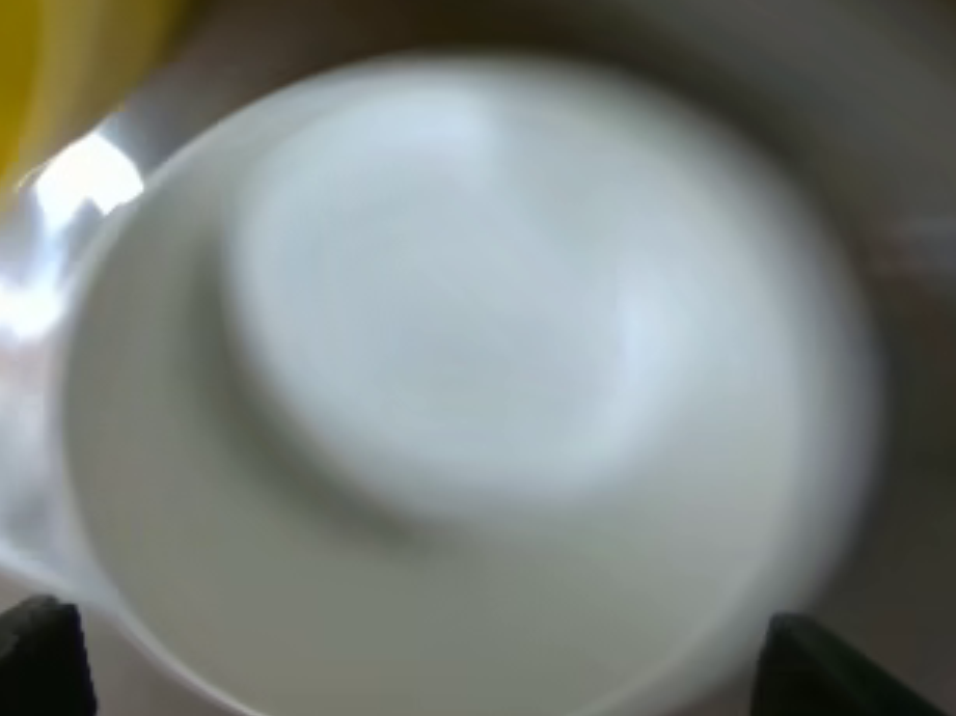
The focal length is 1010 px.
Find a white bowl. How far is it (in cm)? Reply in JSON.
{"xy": [465, 387], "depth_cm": 20.3}
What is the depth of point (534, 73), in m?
0.180
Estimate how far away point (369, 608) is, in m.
0.223
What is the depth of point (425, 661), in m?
0.228
